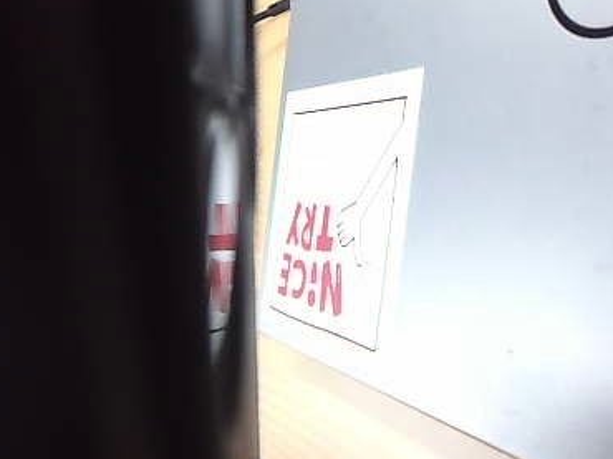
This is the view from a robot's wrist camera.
Operator: i need the depth for the red-lettered sticker at x=342, y=207
(A) 250mm
(B) 387mm
Robot: (A)
Operator: i need the depth for the spot at pixel x=436, y=101
(A) 305mm
(B) 210mm
Robot: (B)
Operator: i need the depth for the spot at pixel x=305, y=184
(A) 151mm
(B) 274mm
Robot: (B)
Operator: i need the depth for the spot at pixel x=562, y=363
(A) 329mm
(B) 164mm
Robot: (B)
